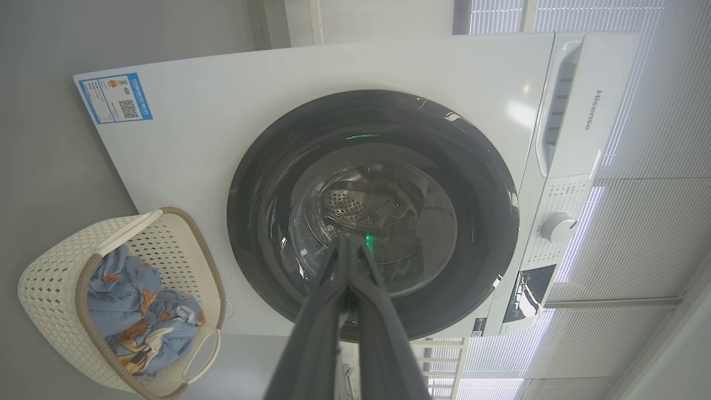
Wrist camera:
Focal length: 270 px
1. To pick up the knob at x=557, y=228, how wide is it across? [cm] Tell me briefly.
The knob at x=557, y=228 measures 5.0 centimetres across.
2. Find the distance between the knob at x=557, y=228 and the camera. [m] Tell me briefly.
The distance between the lens and the knob at x=557, y=228 is 0.461 metres.
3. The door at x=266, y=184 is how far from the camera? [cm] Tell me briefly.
In camera coordinates, the door at x=266, y=184 has a depth of 42.4 centimetres.
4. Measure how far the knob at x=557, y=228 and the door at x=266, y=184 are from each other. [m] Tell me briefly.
A string stretched from the knob at x=557, y=228 to the door at x=266, y=184 would measure 0.491 metres.
